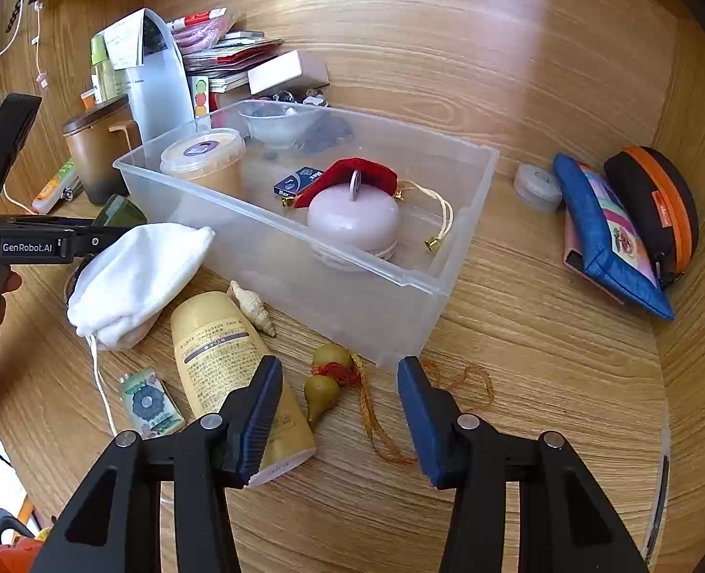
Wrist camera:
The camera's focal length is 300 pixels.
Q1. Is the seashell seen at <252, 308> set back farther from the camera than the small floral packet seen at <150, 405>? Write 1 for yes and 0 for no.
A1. 1

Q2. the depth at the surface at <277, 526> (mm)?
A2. 98 mm

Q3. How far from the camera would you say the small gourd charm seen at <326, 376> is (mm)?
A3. 136 mm

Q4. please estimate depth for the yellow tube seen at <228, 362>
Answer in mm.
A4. 125 mm

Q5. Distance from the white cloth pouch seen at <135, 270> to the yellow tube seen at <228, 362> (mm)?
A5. 76 mm

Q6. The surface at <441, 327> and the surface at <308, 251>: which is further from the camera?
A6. the surface at <441, 327>

